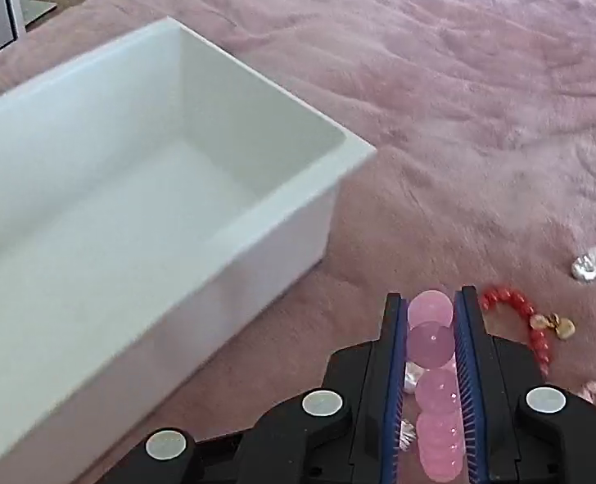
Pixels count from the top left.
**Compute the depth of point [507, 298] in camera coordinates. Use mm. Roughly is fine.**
approx. 320 millimetres

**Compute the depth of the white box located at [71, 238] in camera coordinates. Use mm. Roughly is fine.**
approx. 332 millimetres

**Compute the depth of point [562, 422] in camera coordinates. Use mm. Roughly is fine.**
approx. 65 millimetres

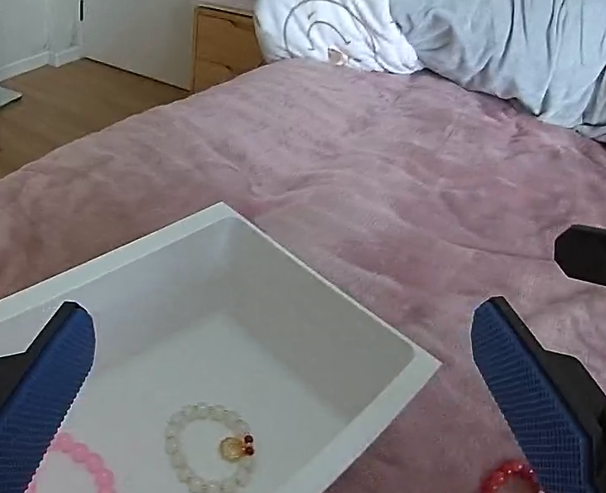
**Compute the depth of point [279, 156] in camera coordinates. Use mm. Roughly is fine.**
approx. 642 millimetres

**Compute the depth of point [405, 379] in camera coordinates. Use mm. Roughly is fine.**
approx. 283 millimetres

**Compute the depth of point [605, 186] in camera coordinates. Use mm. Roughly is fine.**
approx. 766 millimetres

